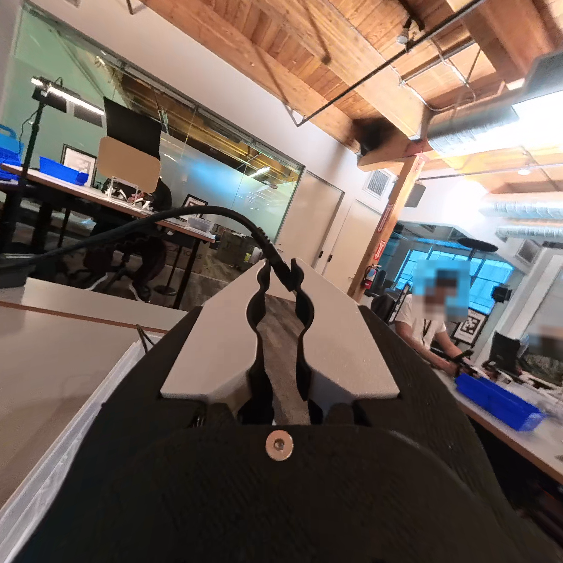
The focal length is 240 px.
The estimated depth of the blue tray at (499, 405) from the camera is 1.09 m.
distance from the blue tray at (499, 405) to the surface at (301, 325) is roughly 2.60 m
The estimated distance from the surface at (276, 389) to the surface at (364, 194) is 4.22 m.
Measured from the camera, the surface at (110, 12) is 2.77 m away.
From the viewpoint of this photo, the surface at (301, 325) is 3.59 m away.
